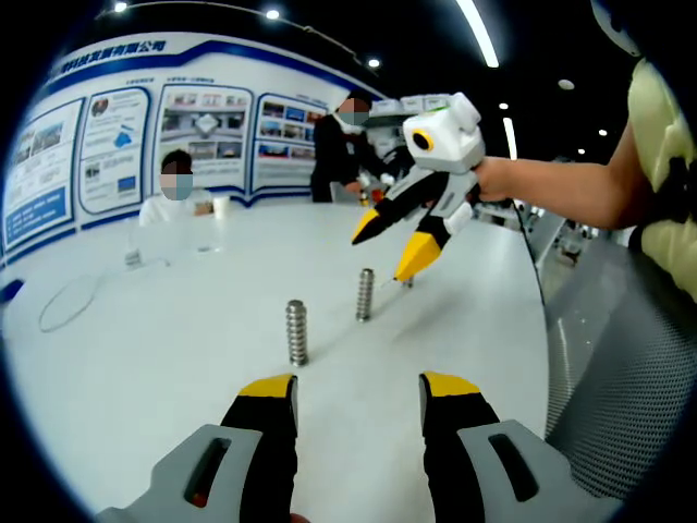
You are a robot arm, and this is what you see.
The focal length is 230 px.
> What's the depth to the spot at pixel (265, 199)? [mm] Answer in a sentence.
The z-distance from the camera to the spot at pixel (265, 199) is 2289 mm.
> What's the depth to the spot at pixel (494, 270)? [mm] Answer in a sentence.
The z-distance from the camera to the spot at pixel (494, 270) is 452 mm.
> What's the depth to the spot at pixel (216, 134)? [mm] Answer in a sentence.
The z-distance from the camera to the spot at pixel (216, 134) is 1592 mm.
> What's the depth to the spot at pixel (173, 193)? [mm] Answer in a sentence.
The z-distance from the camera to the spot at pixel (173, 193) is 948 mm.
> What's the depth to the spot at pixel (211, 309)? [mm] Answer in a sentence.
The z-distance from the camera to the spot at pixel (211, 309) is 234 mm.
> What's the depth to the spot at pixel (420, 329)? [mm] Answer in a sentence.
The z-distance from the camera to the spot at pixel (420, 329) is 241 mm.
